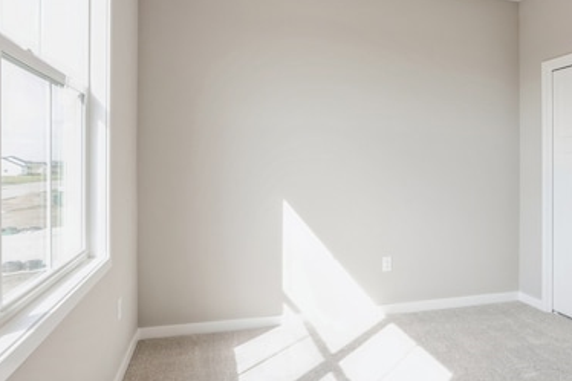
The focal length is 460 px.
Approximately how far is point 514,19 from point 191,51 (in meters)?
2.76

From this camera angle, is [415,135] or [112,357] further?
[415,135]

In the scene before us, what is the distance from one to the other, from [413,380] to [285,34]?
8.37 feet

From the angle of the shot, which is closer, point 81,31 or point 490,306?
point 81,31

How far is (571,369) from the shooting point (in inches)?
97.9

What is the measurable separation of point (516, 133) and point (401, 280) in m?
1.67

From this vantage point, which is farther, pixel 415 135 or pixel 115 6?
pixel 415 135

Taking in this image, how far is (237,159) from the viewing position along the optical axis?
3.47 metres

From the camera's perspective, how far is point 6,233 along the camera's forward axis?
1509 millimetres

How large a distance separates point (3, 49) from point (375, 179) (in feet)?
8.82

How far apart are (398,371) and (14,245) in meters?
2.03

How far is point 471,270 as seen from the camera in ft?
12.5

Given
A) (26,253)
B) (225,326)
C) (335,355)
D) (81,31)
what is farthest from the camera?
(225,326)

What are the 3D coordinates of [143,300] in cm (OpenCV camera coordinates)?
(-97, 77, 342)

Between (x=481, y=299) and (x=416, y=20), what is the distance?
2.43 m

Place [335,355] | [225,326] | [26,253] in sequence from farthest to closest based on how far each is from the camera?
1. [225,326]
2. [335,355]
3. [26,253]

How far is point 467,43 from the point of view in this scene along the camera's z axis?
3.75 m

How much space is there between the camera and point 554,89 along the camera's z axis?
3.46 m

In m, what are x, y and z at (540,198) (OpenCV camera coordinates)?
(2.16, 0.06, 3.61)

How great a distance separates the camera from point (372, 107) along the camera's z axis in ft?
11.9

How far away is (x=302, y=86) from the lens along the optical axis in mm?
3530

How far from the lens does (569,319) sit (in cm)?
331

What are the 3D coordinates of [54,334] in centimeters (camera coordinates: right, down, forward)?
(-74, 47, 164)
